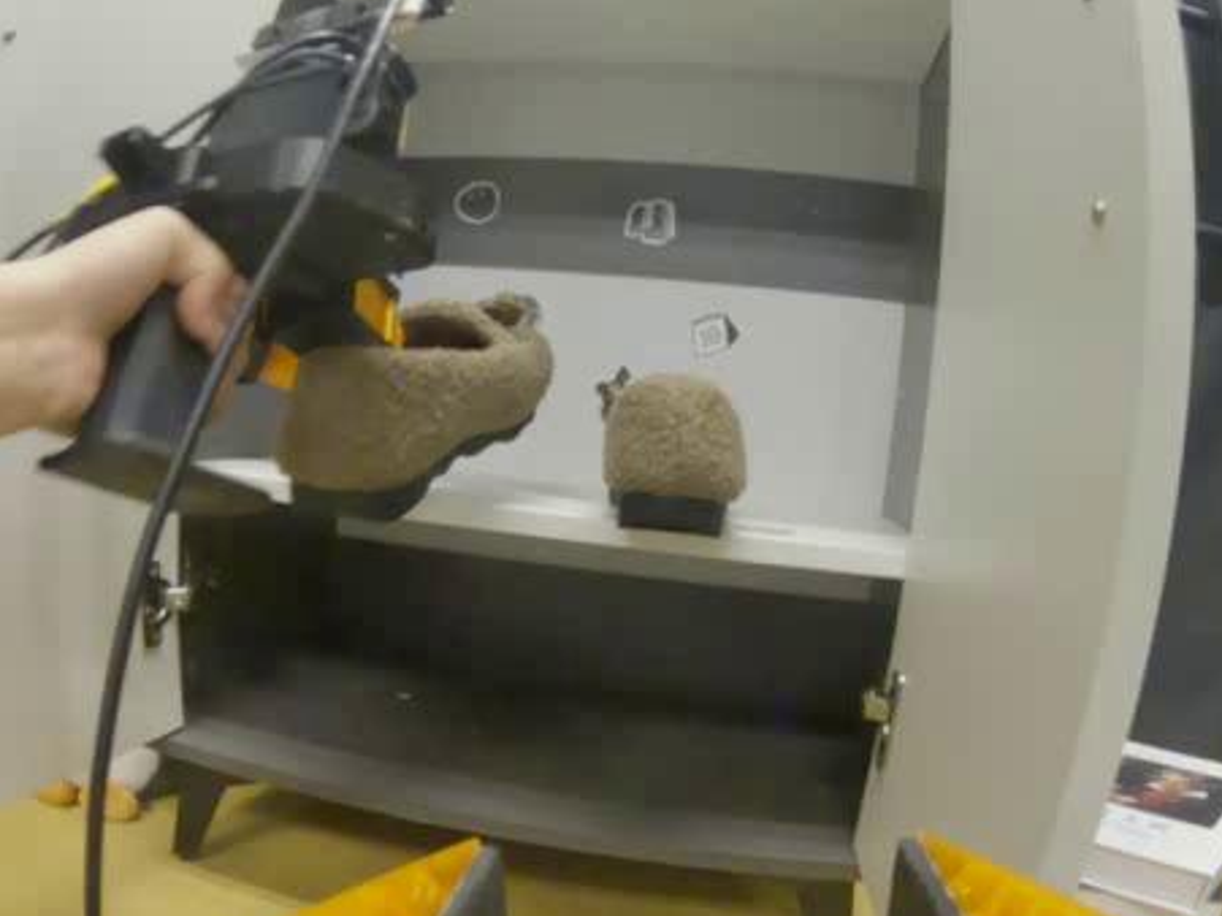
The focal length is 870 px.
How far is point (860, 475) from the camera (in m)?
0.735
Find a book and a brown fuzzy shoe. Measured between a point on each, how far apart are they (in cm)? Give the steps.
Book: pixel (1177, 825), depth ≈ 55.7 cm
Brown fuzzy shoe: pixel (670, 418), depth ≈ 41.0 cm
Gap in the image plane ≈ 50.4 cm
Depth gap = 55.7 - 41.0 = 14.7 cm
Straight-line distance = sqrt(gap in the image plane^2 + depth gap^2) = sqrt(50.4^2 + 14.7^2) = 52.5 cm
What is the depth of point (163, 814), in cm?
56.7
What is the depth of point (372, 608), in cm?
74.8
